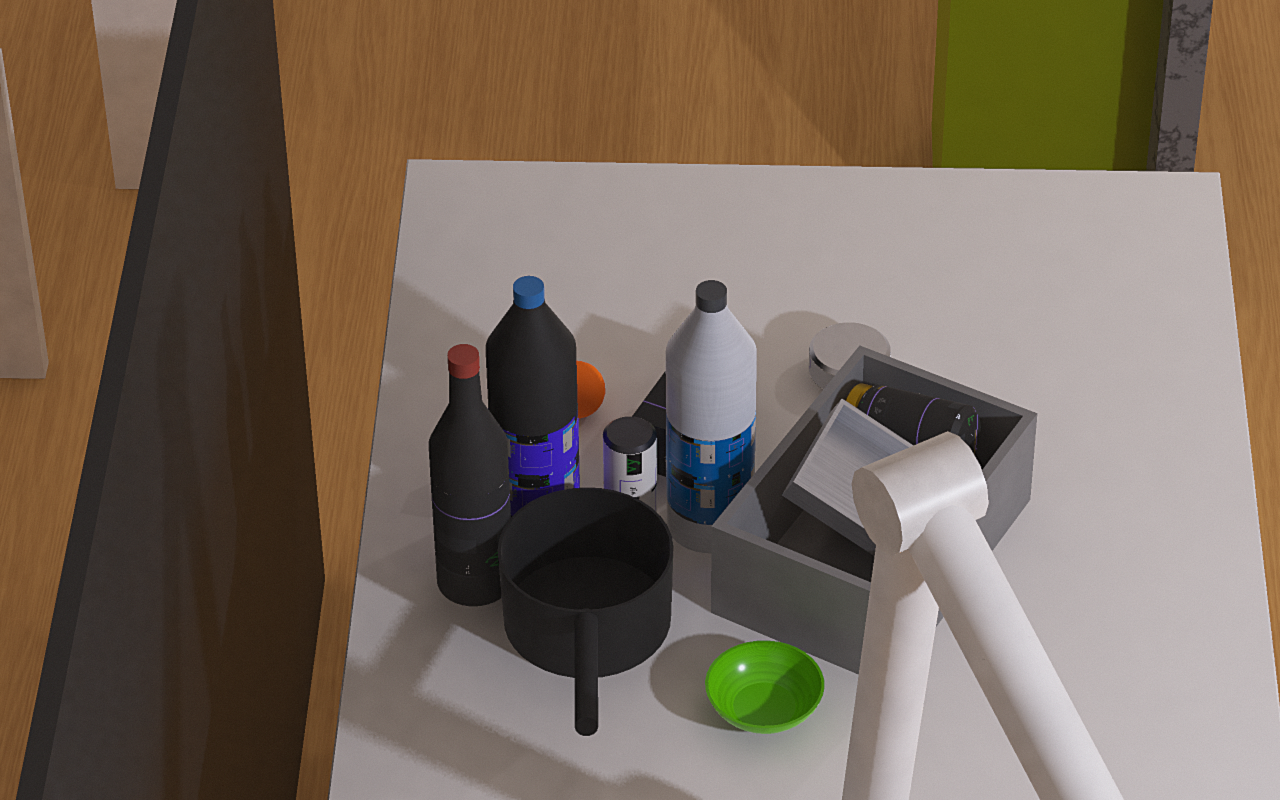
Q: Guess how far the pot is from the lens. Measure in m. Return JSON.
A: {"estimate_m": 3.88}
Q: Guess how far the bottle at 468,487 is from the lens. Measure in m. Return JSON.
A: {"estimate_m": 3.76}
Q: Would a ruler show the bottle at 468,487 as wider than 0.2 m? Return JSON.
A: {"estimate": false}
